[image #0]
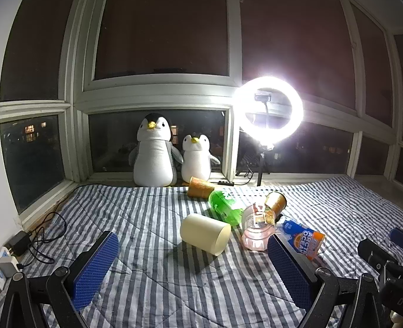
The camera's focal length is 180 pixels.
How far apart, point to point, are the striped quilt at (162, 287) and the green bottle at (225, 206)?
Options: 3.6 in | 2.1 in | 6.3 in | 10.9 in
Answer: 10.9 in
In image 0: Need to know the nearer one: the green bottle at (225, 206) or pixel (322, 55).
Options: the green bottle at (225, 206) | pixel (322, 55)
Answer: the green bottle at (225, 206)
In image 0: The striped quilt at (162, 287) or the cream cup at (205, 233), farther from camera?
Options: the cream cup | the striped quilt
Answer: the cream cup
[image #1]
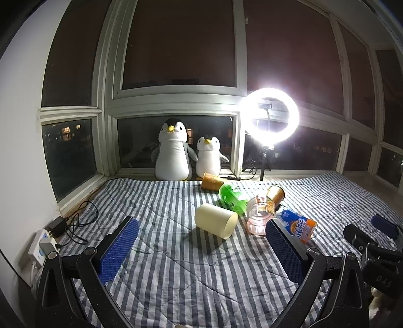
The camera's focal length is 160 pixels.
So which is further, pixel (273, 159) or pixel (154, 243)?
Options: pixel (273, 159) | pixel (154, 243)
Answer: pixel (273, 159)
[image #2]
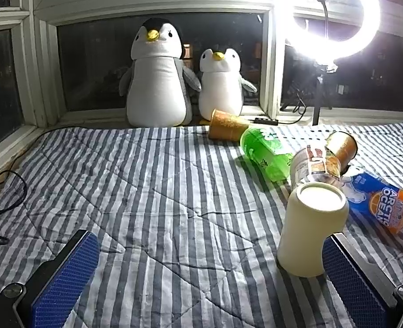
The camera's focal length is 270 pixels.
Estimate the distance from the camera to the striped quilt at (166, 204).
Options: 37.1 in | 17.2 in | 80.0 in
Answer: 17.2 in
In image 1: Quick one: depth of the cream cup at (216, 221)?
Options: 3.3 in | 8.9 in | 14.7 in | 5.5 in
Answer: 14.7 in
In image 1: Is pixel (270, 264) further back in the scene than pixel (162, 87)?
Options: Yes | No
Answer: No
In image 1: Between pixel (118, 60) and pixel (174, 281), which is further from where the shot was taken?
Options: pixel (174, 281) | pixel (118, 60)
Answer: pixel (118, 60)
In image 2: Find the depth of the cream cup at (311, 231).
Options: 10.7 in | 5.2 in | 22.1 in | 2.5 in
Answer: 10.7 in
